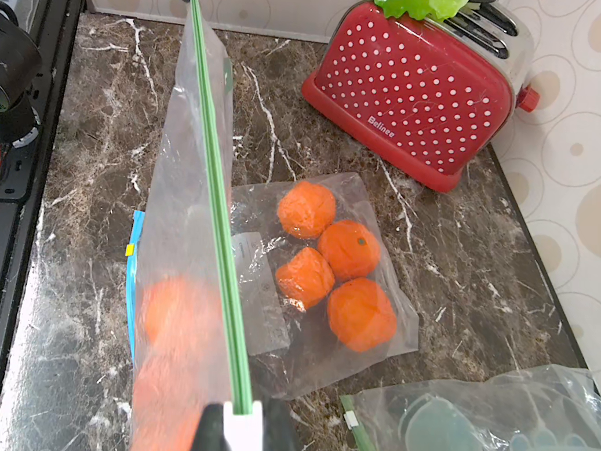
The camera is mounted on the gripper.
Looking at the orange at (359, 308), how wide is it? Approx. 71 millimeters
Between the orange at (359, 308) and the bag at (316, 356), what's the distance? Approx. 79 millimeters
